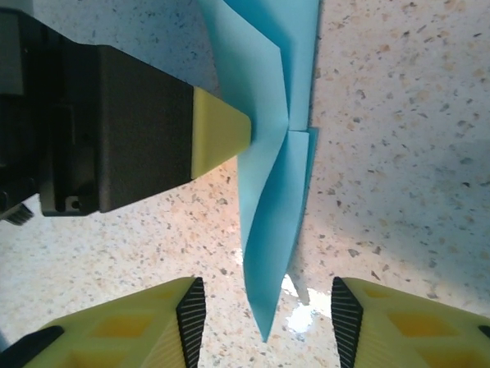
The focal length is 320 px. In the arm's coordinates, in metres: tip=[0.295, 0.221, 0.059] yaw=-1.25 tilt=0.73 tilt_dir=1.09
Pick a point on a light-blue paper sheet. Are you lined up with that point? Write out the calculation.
Light-blue paper sheet: at (259, 15)
Going straight down, the gripper lands at: (333, 258)
Error right in the image ~ -0.032 m
Error up in the image ~ 0.115 m
Image right, in the arm's axes = (cos(yaw), sin(yaw)) = (cos(-1.25), sin(-1.25)) = (0.315, -0.949)
Image up, in the arm's axes = (-sin(yaw), cos(yaw)) = (0.949, 0.315)
Move = error right * image right + error up * image up = -0.032 * (0.315, -0.949) + 0.115 * (0.949, 0.315) = (0.099, 0.067) m
Target = tip + move = (0.295, 0.221) + (0.099, 0.067) = (0.394, 0.288) m
Distance to move = sqrt(0.099**2 + 0.067**2) = 0.120 m
Lined up (within 0.02 m)? 0.120 >= 0.02, so no
